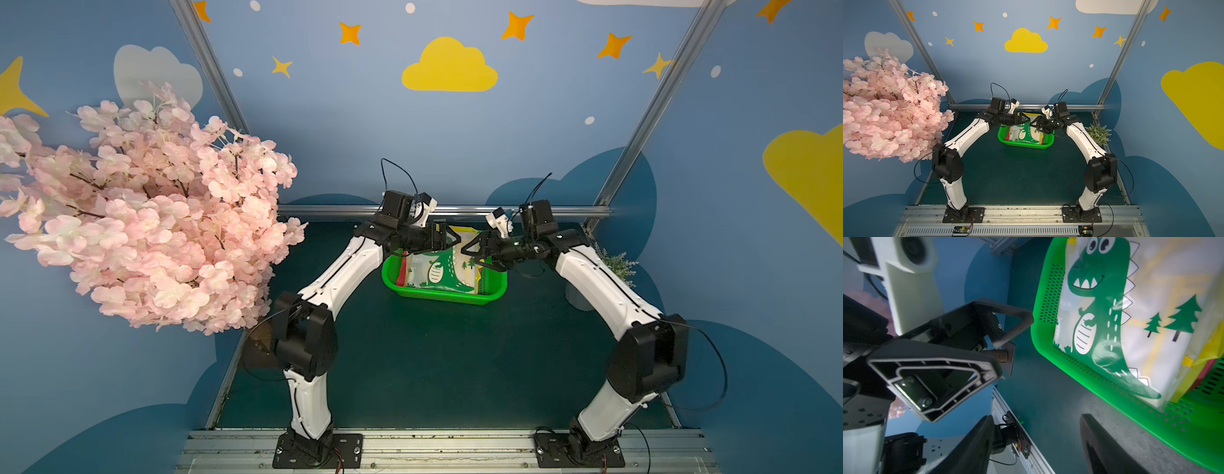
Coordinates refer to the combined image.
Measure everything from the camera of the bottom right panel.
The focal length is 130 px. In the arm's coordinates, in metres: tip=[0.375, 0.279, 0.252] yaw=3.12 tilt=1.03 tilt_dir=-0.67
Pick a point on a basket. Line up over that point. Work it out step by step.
Basket: at (1101, 385)
Going straight down, the gripper lands at: (1122, 396)
Error right in the picture ≈ -0.029 m
Error up in the picture ≈ 0.011 m
Picture right, in the arm's axes = (cos(yaw), sin(yaw)) = (cos(3.12), sin(3.12)) = (-1.000, 0.022)
Picture up, in the arm's axes = (-sin(yaw), cos(yaw)) = (-0.022, -1.000)
Move = error right × picture right + error up × picture up = -0.029 × (-1.000, 0.022) + 0.011 × (-0.022, -1.000) = (0.029, -0.012) m
Goal = tip + move = (0.375, 0.279) + (0.029, -0.012) = (0.404, 0.267) m
Distance to move = √(0.029² + (-0.012)²) = 0.031 m
Lined up already (within 0.02 m)? 0.031 ≥ 0.02, so no
